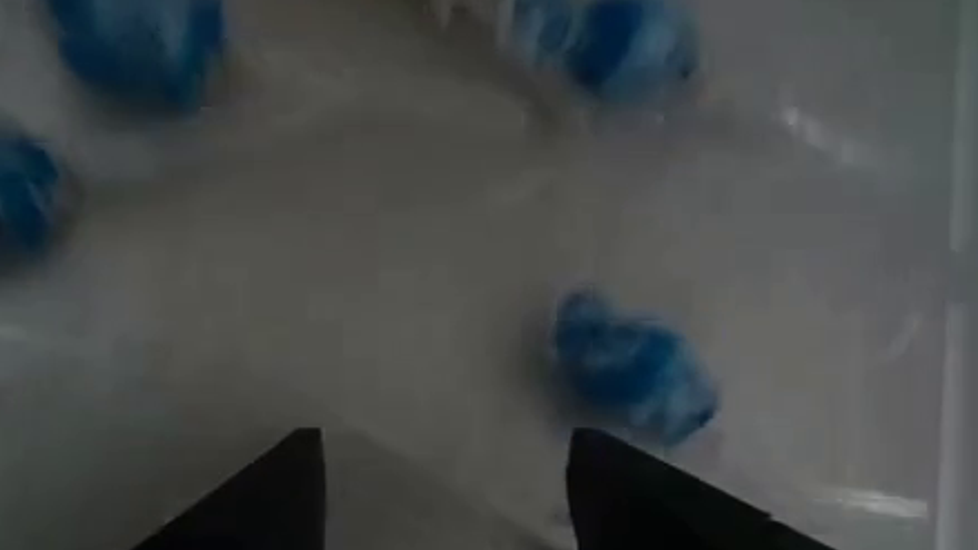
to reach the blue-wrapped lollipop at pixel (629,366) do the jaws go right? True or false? True
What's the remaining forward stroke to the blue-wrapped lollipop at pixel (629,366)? Looks like 2.2 cm.
